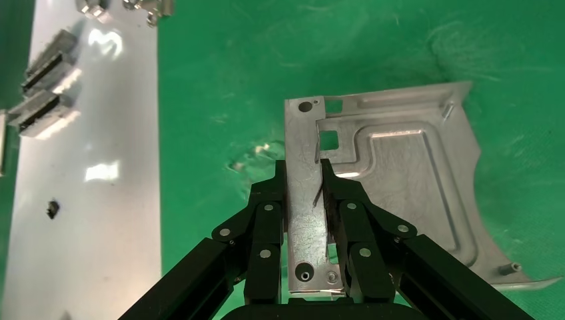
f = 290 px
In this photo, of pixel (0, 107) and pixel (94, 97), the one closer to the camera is pixel (94, 97).
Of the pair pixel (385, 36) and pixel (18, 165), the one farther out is pixel (18, 165).
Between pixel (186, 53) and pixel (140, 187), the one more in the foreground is pixel (186, 53).
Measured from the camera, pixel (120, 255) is 0.433 m away.
